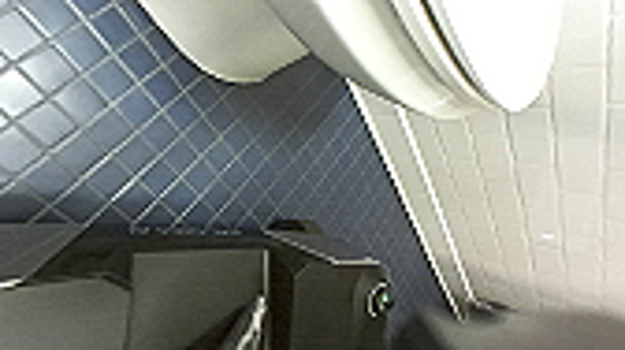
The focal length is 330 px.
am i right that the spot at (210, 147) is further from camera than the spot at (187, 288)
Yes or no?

yes

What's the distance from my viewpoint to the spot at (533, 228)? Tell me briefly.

Looks like 85.7 centimetres.

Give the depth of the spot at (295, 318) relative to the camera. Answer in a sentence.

The depth is 42.6 centimetres.

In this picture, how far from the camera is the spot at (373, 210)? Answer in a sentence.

I'd estimate 98.8 centimetres.

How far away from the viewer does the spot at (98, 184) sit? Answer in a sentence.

Its depth is about 49.1 centimetres.

